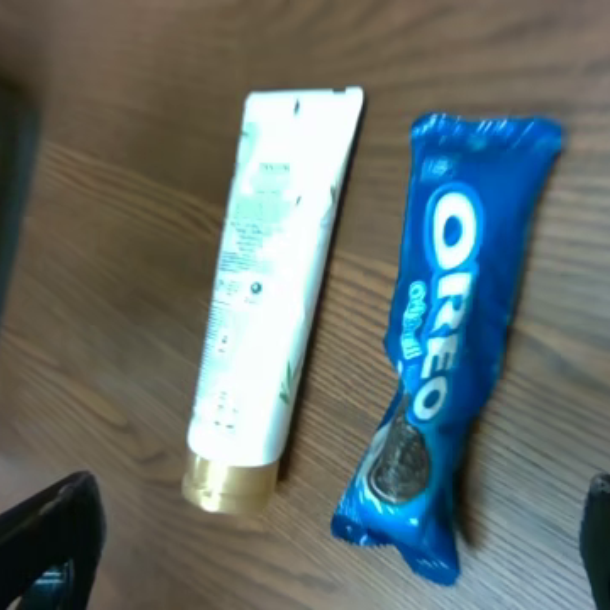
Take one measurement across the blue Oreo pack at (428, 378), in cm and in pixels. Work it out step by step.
Physical size ~ 17.6 cm
Opposite edges: (389, 543), (490, 121)
Apparent size = sqrt((490 - 389)**2 + (543 - 121)**2) = 434 px
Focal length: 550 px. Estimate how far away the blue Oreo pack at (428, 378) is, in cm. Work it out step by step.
Depth = focal length * physical size / apparent size = 550 * 17.6 / 434 = 22.3 cm
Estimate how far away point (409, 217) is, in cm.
22.8
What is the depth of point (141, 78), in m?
0.37
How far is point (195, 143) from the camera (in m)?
0.34
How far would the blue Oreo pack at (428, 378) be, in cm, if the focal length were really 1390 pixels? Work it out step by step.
Depth = focal length * physical size / apparent size = 1390 * 17.6 / 434 = 56.4 cm
